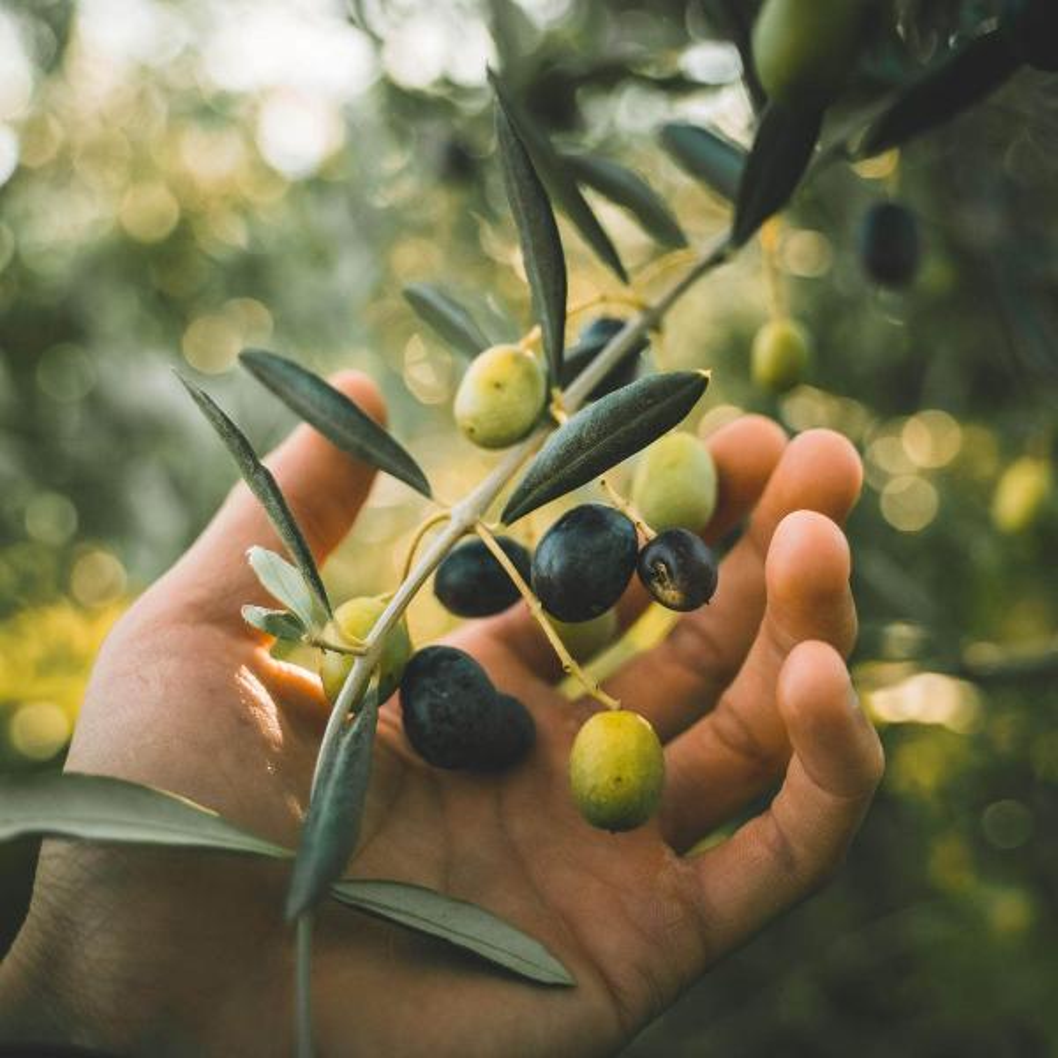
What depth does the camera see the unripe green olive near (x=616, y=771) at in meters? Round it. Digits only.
0.27
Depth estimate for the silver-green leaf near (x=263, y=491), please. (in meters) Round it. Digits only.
0.26
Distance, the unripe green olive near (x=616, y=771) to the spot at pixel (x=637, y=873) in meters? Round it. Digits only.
0.06
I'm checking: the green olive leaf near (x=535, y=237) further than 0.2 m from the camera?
Yes
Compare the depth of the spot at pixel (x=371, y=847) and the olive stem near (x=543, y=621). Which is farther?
spot at pixel (x=371, y=847)
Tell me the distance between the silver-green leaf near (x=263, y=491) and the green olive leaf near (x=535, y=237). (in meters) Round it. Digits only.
0.06
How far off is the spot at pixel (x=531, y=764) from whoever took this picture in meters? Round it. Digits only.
0.34
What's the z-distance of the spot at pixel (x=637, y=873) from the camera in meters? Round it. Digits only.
0.32
